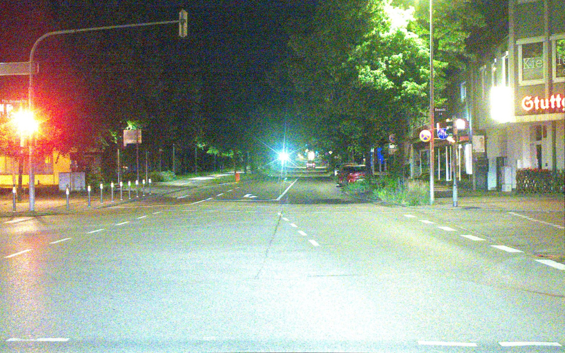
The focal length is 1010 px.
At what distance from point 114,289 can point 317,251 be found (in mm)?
6161

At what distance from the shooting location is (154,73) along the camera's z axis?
6057 cm

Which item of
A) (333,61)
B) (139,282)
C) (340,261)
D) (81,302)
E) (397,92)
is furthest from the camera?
(333,61)

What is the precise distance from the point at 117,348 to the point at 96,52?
5047cm

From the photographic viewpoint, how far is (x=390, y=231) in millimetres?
23516

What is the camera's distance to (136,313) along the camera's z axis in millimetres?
10162

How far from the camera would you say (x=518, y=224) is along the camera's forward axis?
26.0 meters

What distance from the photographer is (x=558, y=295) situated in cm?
1189

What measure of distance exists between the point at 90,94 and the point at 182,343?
163 ft

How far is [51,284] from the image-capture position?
491 inches

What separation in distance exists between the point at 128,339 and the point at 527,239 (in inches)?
534

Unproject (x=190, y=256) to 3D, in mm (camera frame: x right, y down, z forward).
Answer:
(-1452, 1352, 16324)

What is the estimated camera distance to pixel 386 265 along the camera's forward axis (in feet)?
49.8

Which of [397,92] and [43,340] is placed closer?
[43,340]

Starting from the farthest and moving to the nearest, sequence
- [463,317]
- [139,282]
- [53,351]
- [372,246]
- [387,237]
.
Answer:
[387,237] → [372,246] → [139,282] → [463,317] → [53,351]

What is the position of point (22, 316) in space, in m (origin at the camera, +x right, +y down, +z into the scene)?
(-2.54, 1.41, 9.93)

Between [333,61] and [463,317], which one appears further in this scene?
[333,61]

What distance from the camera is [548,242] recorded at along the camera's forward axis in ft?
64.6

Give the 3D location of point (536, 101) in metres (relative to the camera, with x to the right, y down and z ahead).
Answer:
(10.12, -2.83, 39.96)

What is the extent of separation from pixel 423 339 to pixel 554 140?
3690 cm

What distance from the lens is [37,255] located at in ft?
53.1

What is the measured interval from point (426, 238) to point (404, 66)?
18324 millimetres

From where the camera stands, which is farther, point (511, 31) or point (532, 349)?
point (511, 31)
